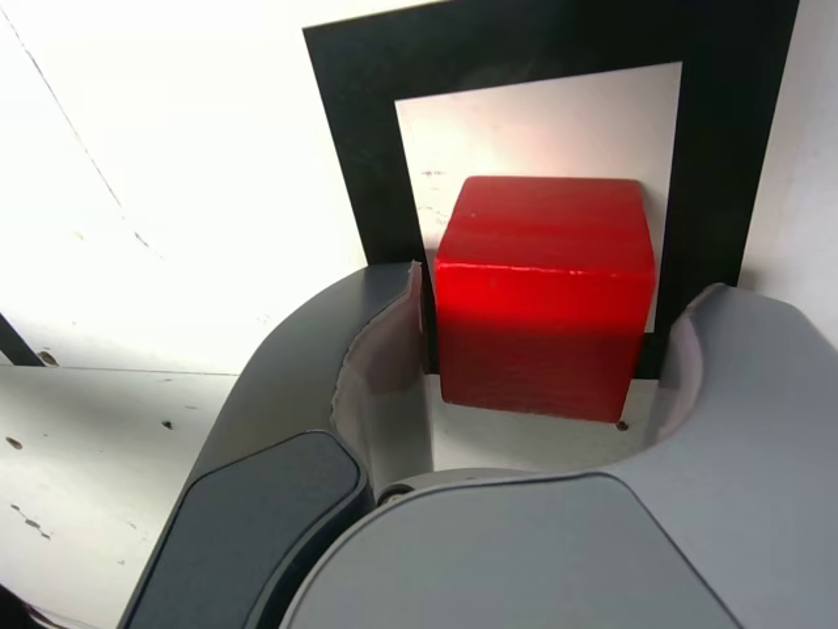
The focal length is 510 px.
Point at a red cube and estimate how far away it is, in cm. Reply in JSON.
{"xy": [545, 261], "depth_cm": 9.6}
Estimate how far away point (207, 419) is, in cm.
22.3
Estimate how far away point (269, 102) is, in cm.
12.7
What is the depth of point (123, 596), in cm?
42.1
